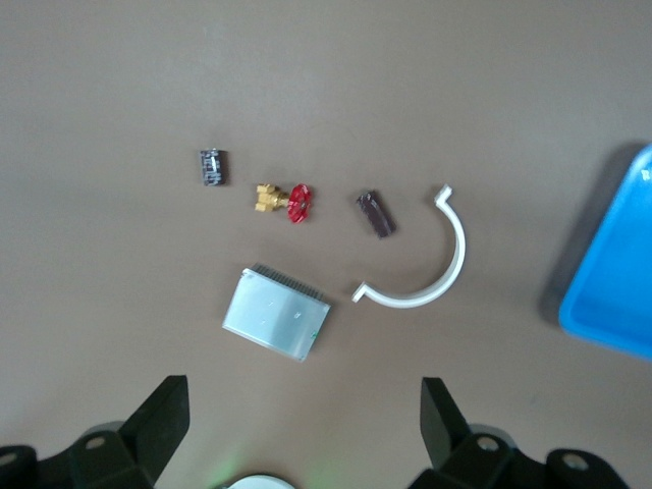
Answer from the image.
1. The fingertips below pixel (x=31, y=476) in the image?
No.
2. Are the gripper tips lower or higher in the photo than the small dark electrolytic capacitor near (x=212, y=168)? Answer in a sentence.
In the photo, the gripper tips appear lower than the small dark electrolytic capacitor near (x=212, y=168).
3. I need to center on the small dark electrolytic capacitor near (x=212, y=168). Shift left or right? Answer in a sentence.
I'm going with left.
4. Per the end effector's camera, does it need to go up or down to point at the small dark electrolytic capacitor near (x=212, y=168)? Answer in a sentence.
Move up in the image.
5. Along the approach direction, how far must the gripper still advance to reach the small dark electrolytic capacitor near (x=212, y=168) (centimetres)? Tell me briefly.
38 centimeters in the pointing direction.
